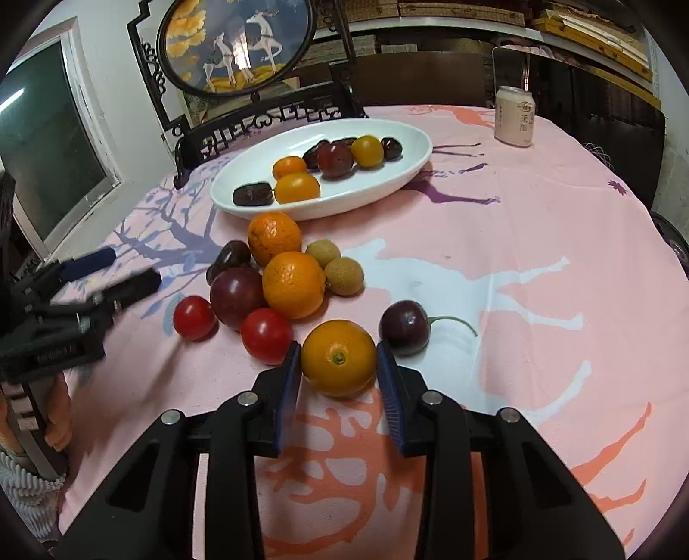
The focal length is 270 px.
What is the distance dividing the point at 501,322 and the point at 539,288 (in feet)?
0.141

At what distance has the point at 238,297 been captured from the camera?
0.149 metres

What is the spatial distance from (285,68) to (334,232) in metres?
0.399

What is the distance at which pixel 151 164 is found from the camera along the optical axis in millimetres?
1030

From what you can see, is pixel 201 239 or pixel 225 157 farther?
pixel 225 157

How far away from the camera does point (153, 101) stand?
339 mm

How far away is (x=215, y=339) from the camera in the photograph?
0.166 m

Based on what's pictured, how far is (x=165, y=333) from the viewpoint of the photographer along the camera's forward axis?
0.178 m

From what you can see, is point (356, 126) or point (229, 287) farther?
point (356, 126)

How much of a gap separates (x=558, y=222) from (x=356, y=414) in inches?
8.88

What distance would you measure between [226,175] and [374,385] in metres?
0.301

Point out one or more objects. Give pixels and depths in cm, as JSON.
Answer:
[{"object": "dark cherry", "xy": [404, 328], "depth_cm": 12.1}, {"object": "red tomato", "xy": [266, 336], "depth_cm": 13.3}, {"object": "small orange fruit", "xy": [338, 358], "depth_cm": 10.8}]

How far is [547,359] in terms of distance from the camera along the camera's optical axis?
10.8 cm

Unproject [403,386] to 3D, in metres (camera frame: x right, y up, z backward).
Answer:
(0.022, -0.036, -0.085)

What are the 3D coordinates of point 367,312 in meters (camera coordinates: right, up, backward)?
(0.016, -0.019, -0.159)

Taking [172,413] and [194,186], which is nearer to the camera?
[172,413]

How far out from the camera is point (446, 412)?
69 mm

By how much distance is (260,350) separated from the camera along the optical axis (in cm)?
13.3
